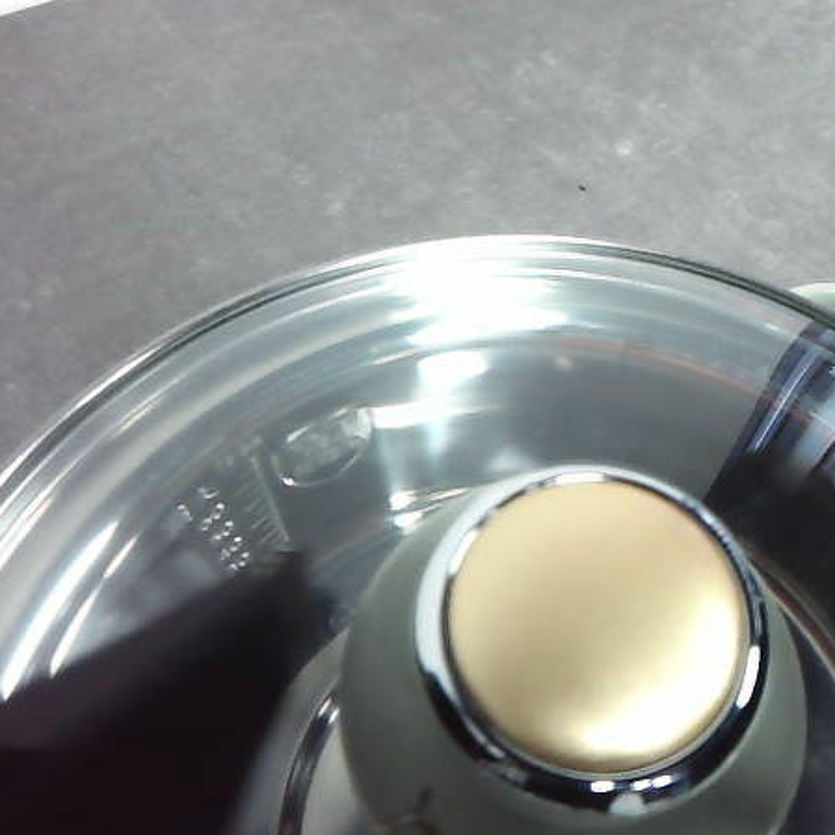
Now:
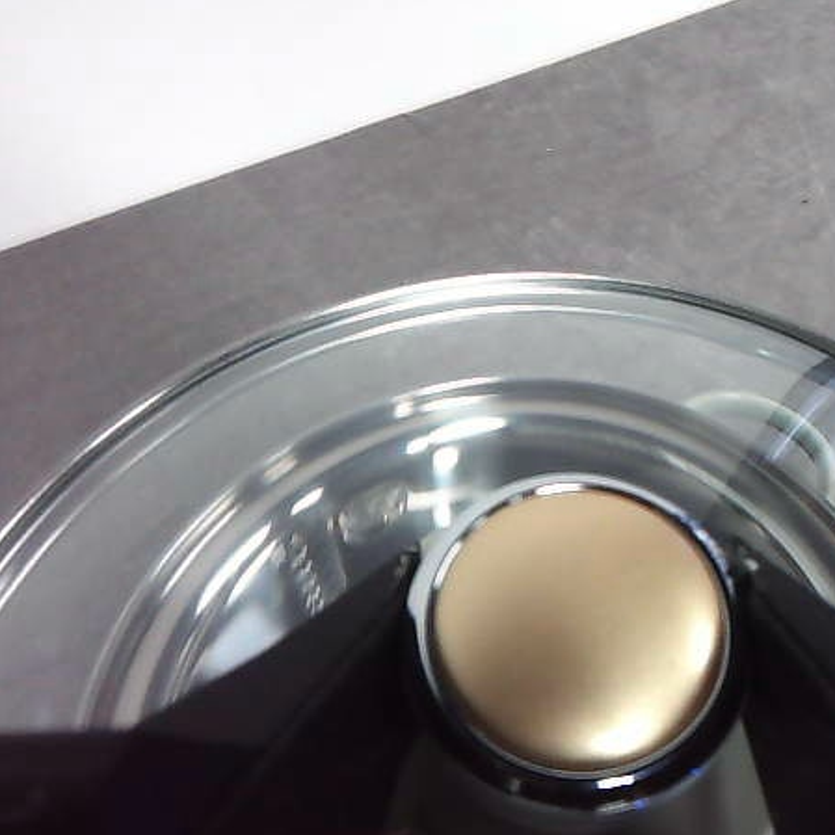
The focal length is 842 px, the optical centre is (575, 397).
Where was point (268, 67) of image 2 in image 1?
out of view
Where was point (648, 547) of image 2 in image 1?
moved
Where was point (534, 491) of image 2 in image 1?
moved
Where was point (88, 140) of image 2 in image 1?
out of view
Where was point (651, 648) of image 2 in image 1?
moved
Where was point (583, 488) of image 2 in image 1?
moved
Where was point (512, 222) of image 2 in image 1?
[493, 55]
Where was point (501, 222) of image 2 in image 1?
[479, 55]
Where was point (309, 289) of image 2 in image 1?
[234, 132]
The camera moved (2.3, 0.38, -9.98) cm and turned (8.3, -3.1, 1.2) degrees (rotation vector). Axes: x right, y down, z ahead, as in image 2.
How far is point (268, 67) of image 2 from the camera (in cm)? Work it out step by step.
In image 1: out of view, so can't triangulate
Estimated depth ~ 62.5 cm
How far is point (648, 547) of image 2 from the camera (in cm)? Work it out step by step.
In image 1: it moved, so can't triangulate
Estimated depth ~ 11.0 cm
